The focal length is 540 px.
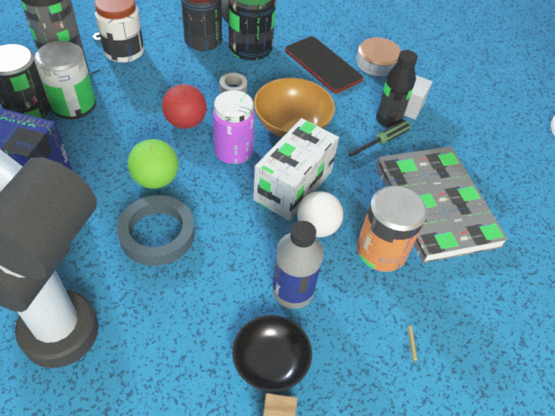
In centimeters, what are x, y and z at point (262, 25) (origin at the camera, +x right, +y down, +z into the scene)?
(-2.7, -33.2, 98.0)

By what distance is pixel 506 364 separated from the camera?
69.8 cm

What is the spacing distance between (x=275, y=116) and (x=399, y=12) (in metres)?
0.44

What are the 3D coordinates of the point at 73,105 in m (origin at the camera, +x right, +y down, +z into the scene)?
(-0.335, -0.169, 0.888)

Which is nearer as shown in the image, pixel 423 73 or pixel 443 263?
pixel 443 263

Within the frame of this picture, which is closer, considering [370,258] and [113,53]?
[370,258]

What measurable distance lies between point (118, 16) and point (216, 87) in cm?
20.4

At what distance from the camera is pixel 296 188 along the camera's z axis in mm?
761

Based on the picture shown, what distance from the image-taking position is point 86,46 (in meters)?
1.03

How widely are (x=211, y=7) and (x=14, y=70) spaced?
1.173 feet

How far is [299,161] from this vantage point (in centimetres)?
78.0

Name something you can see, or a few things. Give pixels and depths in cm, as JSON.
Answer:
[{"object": "bottle", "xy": [397, 89], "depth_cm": 88.6}, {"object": "can", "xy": [377, 56], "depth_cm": 102.0}, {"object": "phone", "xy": [324, 64], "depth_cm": 103.7}]

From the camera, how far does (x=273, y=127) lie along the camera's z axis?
87.2 centimetres

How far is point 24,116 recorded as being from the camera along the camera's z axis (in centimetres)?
68.3

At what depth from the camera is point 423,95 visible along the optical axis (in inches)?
36.79

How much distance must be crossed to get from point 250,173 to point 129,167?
188 millimetres

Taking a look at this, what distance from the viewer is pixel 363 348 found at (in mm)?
698

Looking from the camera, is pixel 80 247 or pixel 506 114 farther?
pixel 506 114
